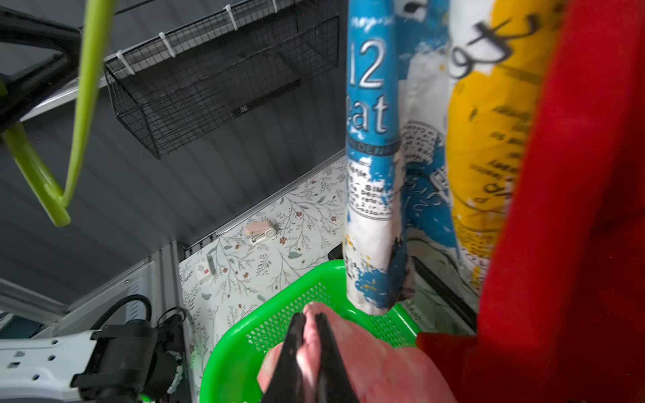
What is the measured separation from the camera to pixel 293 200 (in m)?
0.593

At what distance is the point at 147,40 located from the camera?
38.4 cm

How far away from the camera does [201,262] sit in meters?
0.518

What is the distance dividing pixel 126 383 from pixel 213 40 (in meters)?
0.516

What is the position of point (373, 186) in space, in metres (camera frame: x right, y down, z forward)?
(0.036, -0.006, 0.135)

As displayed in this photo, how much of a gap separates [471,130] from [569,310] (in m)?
0.081

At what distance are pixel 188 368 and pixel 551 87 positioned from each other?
532 millimetres

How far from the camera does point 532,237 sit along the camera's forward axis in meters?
0.083

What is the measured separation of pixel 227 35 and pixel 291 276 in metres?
0.453

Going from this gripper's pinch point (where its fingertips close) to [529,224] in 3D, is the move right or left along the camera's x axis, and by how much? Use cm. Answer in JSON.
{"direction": "right", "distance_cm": 7.9}

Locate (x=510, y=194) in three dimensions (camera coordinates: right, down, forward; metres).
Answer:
(0.100, -0.002, 0.114)

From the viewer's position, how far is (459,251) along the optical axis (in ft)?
0.577

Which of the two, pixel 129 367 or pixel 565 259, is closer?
pixel 565 259

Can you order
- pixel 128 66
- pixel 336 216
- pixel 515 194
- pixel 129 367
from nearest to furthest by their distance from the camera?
pixel 515 194
pixel 129 367
pixel 128 66
pixel 336 216

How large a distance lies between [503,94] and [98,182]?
633 mm

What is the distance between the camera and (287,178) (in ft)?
2.288

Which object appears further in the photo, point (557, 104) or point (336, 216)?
point (336, 216)

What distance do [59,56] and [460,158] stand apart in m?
0.241

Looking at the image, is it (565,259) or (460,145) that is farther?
(460,145)

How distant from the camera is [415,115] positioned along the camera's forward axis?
0.502ft

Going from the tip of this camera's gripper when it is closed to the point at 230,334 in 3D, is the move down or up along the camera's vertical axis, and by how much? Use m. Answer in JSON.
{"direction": "down", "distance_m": 0.127}

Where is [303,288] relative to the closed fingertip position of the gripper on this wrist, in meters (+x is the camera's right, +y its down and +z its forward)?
(-0.015, 0.074, 0.238)

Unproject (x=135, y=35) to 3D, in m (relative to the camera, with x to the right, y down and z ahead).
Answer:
(-0.294, -0.252, 0.375)

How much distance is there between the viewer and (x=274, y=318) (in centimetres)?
33.0

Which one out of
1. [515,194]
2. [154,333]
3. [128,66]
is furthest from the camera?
[128,66]

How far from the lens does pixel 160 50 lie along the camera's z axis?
389 mm

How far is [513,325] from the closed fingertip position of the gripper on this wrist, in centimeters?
9.0
